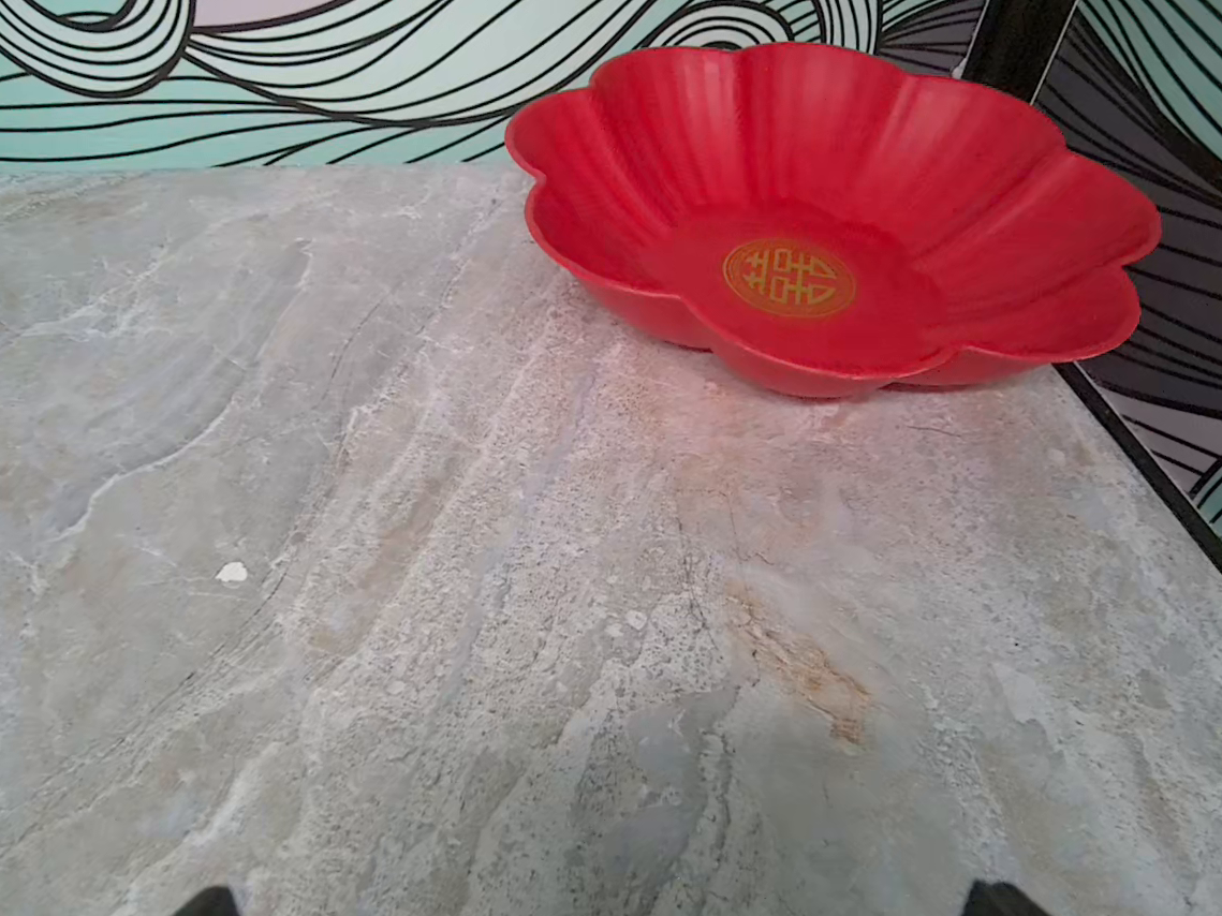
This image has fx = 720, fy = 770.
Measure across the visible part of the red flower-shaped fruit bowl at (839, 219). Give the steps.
Physical size ≈ 23.8 cm
Edges: (506, 139), (1138, 306)
Size in the image = √((1138 − 506)² + (306 − 139)²) = 654 px
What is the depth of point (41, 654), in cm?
19.9
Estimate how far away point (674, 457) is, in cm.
25.8
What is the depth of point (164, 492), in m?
0.237
